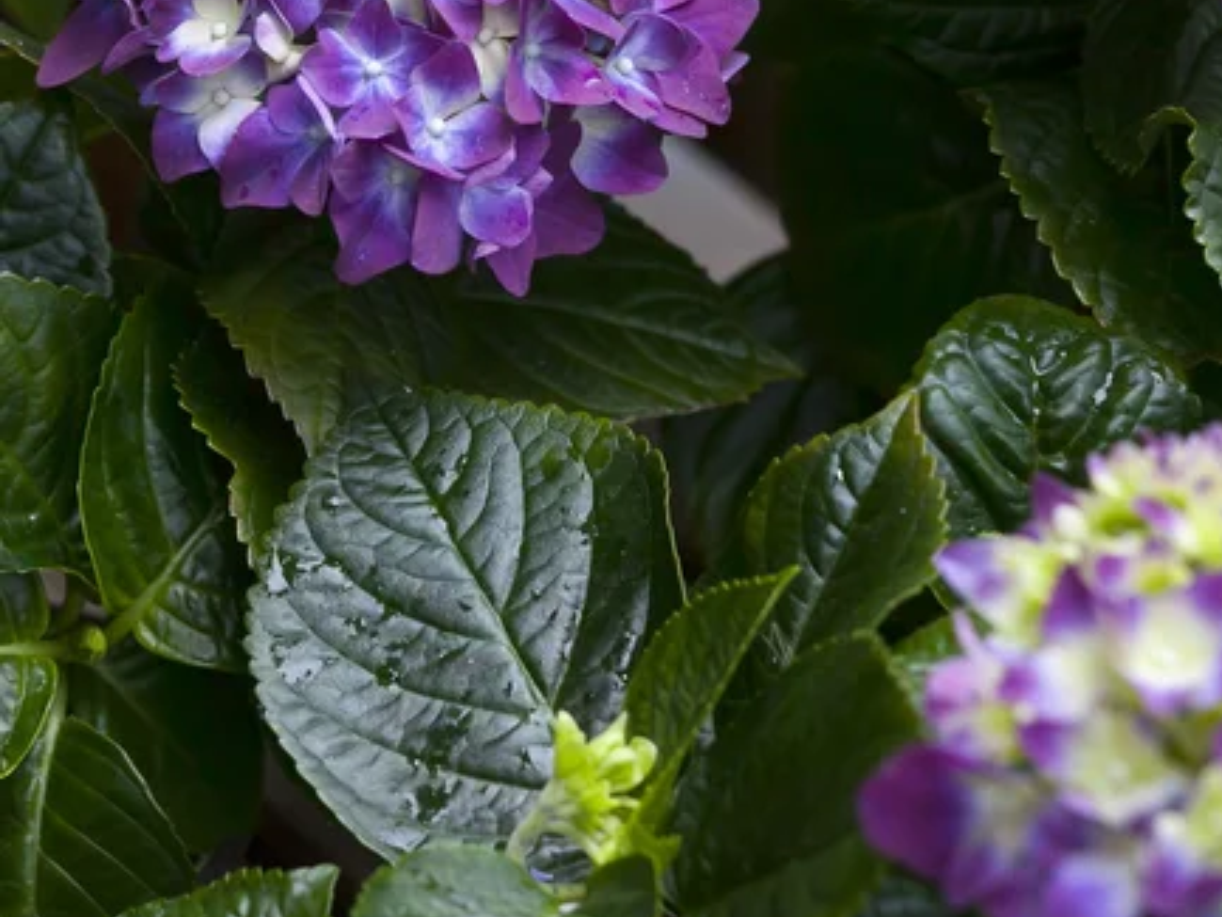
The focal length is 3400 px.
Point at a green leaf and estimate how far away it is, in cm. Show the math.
Location: (492, 334)
Edges: (210, 306), (791, 368)
Span in pixels = √((791 - 210)² + (368 - 306)²) = 584 px
True span ≈ 11.9 cm
Depth = focal length · true span / span in pixels = 3400 · 11.9 / 584 = 69.3 cm
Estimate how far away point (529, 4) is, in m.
0.640
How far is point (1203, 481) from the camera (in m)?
0.528
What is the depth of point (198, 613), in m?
0.662
